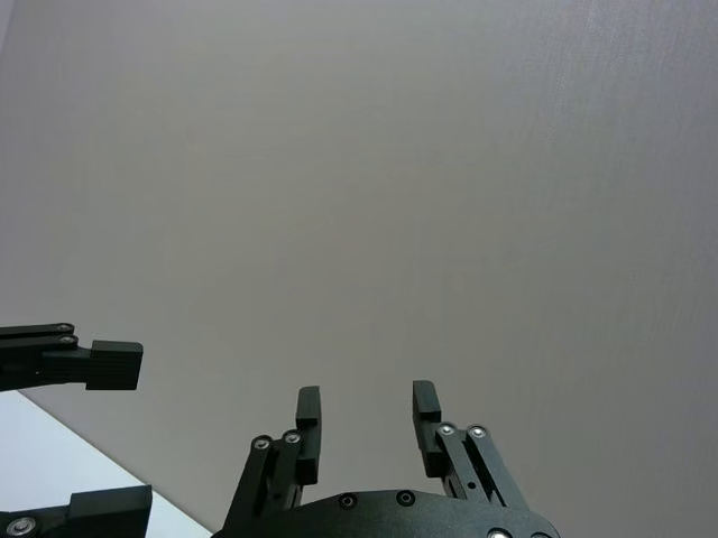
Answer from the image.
In this image, the depth of the point at [189, 291] is roughly 408mm.
Looking through the camera, the point at [624, 127] is about 261mm away.
In camera coordinates, the point at [585, 345] has a depth of 259mm.
The point at [196, 469] has a depth from the camera of 385mm.
When the point at [95, 326] and the point at [30, 133] are compared by camera distance, the farther is the point at [30, 133].
The point at [202, 272] appears at a camera distance of 402mm.
A string stretched from the point at [95, 326] to the point at [30, 133] would measure 264mm.
